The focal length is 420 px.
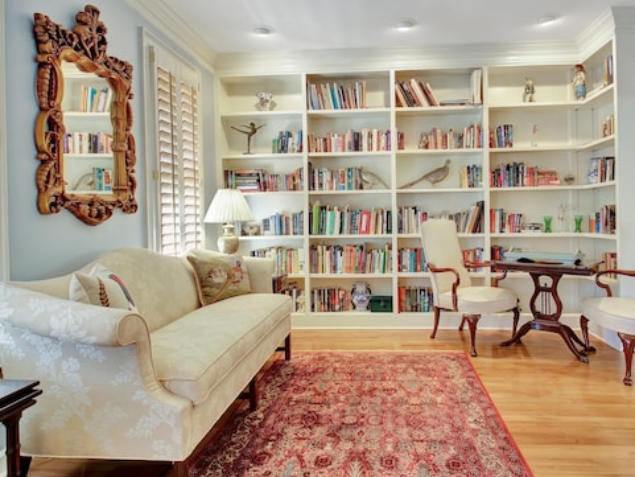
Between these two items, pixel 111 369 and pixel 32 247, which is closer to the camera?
pixel 111 369

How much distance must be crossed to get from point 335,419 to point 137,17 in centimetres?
296

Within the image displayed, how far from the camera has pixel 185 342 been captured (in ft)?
6.65

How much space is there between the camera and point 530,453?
6.25 ft

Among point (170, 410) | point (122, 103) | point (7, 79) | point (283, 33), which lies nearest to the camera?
point (170, 410)

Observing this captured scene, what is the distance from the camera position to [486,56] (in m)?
3.93

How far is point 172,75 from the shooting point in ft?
11.4

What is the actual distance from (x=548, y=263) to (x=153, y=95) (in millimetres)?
3260

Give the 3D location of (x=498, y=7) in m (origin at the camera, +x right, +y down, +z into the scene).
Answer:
(1.43, -1.82, 3.16)

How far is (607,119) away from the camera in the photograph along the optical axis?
351 centimetres

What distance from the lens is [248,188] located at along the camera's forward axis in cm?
439

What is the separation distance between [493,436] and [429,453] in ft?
1.21

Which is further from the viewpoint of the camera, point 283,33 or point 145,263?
point 283,33

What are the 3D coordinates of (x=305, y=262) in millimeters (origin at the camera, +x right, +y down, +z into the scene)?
(-107, 238, 4307)

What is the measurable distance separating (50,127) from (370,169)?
9.49 feet

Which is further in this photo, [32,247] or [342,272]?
[342,272]

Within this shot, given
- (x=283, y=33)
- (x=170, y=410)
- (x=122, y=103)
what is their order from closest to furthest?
1. (x=170, y=410)
2. (x=122, y=103)
3. (x=283, y=33)

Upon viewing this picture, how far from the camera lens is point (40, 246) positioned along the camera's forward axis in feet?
7.20

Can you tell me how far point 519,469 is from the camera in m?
1.79

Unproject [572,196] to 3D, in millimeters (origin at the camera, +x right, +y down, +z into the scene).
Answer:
(2602, -431, 4065)

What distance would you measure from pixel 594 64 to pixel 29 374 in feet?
16.1

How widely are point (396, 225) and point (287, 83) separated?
1.92 m

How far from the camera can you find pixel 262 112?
4.36 meters
